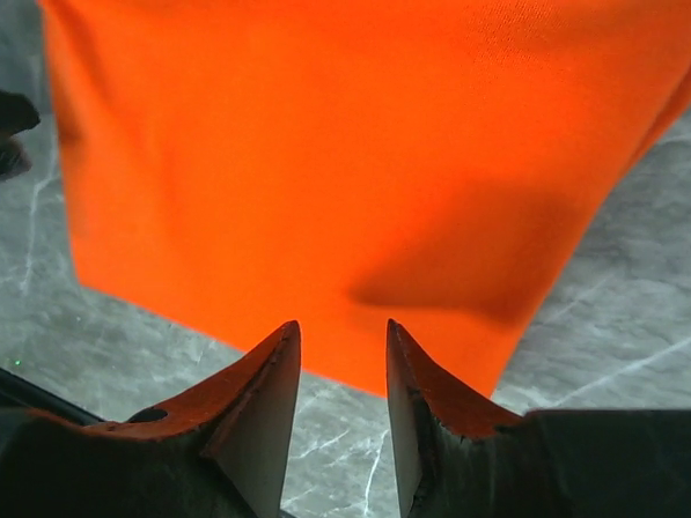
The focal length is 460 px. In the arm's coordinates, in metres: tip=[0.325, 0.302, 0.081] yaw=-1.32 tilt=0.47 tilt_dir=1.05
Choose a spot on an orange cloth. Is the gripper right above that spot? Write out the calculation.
Orange cloth: at (339, 167)
Where the gripper would land: (377, 275)
Offset right in the picture ≈ -0.014 m
Offset up in the picture ≈ 0.042 m
Picture right, in the arm's axes = (cos(yaw), sin(yaw)) = (cos(-1.32), sin(-1.32)) = (0.248, -0.969)
Picture up, in the arm's axes = (-sin(yaw), cos(yaw)) = (0.969, 0.248)
Move = offset right × picture right + offset up × picture up = -0.014 × (0.248, -0.969) + 0.042 × (0.969, 0.248) = (0.037, 0.024) m
New position = tip + move = (0.325, 0.302) + (0.037, 0.024) = (0.362, 0.326) m
Length of the move = √(0.037² + 0.024²) = 0.044 m
Lined up (within 0.02 m)? 0.044 ≥ 0.02, so no
